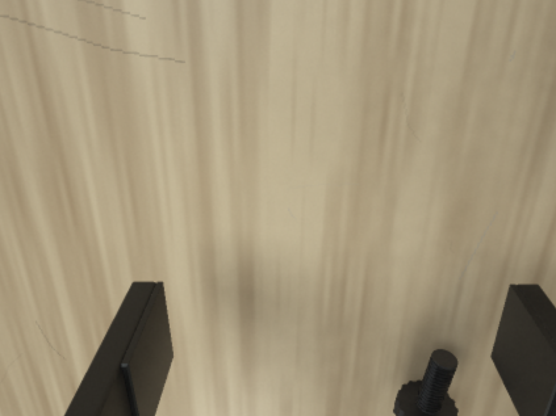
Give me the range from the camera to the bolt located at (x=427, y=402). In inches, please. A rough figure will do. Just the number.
6

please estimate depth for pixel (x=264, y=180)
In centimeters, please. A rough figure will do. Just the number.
13

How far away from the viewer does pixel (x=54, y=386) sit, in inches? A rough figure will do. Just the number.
7

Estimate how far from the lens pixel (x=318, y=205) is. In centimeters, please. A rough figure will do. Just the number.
13

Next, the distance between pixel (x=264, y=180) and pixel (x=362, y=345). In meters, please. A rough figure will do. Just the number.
0.06

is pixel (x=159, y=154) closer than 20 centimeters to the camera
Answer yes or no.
yes

